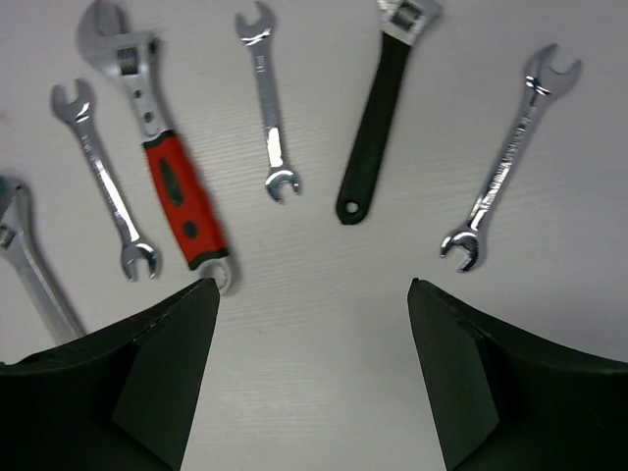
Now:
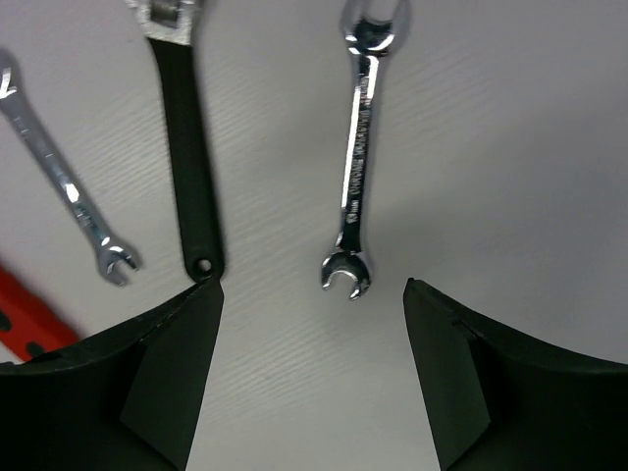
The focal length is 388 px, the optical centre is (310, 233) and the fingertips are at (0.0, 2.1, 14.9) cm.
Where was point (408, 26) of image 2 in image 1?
[574, 83]
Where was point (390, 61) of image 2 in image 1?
[553, 101]
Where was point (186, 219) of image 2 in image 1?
[353, 168]
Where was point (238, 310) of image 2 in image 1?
[363, 252]
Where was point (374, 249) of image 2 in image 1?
[490, 237]
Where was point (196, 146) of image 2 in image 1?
[387, 118]
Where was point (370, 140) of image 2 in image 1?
[518, 153]
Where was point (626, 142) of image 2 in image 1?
out of view
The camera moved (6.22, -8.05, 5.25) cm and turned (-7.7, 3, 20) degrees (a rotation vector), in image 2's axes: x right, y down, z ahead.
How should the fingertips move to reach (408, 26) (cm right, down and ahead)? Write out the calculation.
In image 1: (574, 83)
Lens distortion: small
Corrected for the turn = (574, 83) rotated by (7.7, -3, -20) degrees = (486, -58)
Disparity in y = -58 - 26 = -84 px
Pixels from centre = -58 - 233 = -291 px
Depth = (focal length × move down - pixels from centre × move ahead) / disparity = (388 × (-8.05) - (-291) × 5.25) / (-84) = (-3123.4 - (-1527.75)) / (-84) = -1595.65 / (-84) = 19.0 cm
Right of the camera = (x - centre x) × depth / focal length = (408 - 310) × 19.0 / 388 = 4.8 cm
Down from the camera = (y - centre y) × depth / focal length = (26 - 233) × 19.0 / 388 = -10.1 cm
Offset = (right, down, depth) - fingertips = (4.8, -10.1, 19.0) - (0.0, 2.1, 14.9) = (4.8, -12.2, 4.1) cm
Between the fingers? no
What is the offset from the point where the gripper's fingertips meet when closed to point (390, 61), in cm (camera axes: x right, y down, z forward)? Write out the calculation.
In image 1: (553, 101)
Lens distortion: small
Corrected for the turn = (553, 101) rotated by (7.7, -3, -20) degrees = (471, -32)
Disparity in y = -32 - 61 = -93 px
Pixels from centre = -32 - 233 = -265 px
Depth = (focal length × move down - pixels from centre × move ahead) / disparity = (388 × (-8.05) - (-265) × 5.25) / (-93) = (-3123.4 - (-1391.25)) / (-93) = -1732.15 / (-93) = 18.6 cm
Right of the camera = (x - centre x) × depth / focal length = (390 - 310) × 18.6 / 388 = 3.8 cm
Down from the camera = (y - centre y) × depth / focal length = (61 - 233) × 18.6 / 388 = -8.2 cm
Offset = (right, down, depth) - fingertips = (3.8, -8.2, 18.6) - (0.0, 2.1, 14.9) = (3.8, -10.3, 3.7) cm
Between the fingers? no
